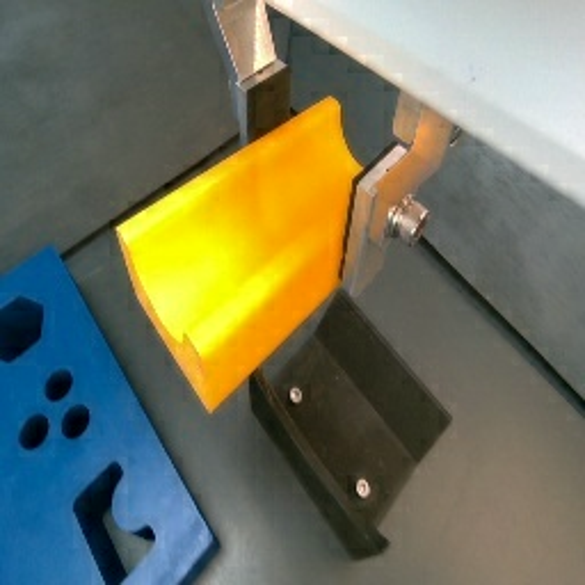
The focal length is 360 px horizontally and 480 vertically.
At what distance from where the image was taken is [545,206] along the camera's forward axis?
12.93 inches

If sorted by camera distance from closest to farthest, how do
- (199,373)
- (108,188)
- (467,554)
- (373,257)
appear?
(199,373), (373,257), (467,554), (108,188)

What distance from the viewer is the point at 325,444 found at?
0.952 feet

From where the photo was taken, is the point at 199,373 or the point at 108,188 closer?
the point at 199,373

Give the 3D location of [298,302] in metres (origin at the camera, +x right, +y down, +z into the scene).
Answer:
(0.004, 0.002, 0.121)

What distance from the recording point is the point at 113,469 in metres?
0.24

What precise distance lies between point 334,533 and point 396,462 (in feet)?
0.21

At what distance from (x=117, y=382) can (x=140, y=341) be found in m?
0.07

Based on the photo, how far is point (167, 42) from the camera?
374 millimetres

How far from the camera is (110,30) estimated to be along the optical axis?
346 millimetres

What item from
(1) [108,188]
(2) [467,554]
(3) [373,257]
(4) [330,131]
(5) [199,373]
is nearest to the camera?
(5) [199,373]

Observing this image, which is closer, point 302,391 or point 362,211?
point 362,211

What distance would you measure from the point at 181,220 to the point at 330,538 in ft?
0.75

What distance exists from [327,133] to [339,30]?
0.250 feet

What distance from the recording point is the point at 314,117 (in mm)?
151

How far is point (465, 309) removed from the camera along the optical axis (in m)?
0.36

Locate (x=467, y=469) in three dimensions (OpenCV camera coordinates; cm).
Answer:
(15.1, 10.9, 29.5)

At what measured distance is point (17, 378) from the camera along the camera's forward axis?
0.831 feet

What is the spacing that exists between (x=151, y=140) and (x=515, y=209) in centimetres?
36.9

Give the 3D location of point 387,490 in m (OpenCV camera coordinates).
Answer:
(0.080, 0.115, 0.279)

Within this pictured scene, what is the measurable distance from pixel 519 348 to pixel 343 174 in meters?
0.29

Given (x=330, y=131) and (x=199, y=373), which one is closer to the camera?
(x=199, y=373)

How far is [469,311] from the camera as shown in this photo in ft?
1.17
